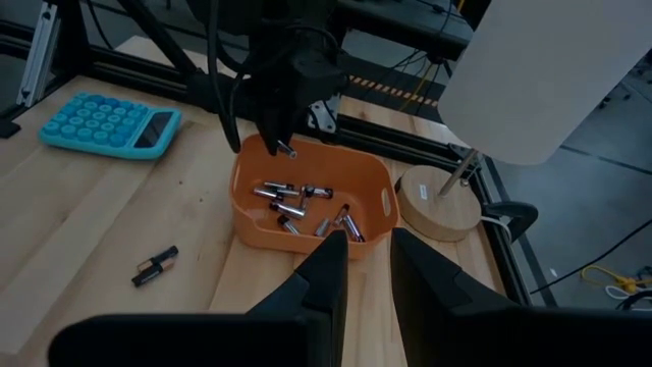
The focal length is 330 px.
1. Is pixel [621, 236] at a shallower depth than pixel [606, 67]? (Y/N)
N.
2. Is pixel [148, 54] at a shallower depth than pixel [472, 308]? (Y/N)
N.
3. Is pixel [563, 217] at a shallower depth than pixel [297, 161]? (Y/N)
N.
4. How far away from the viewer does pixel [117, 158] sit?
0.450 meters.
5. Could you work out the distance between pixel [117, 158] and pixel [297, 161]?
0.247 meters.
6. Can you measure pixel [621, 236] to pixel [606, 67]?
2.559 meters.
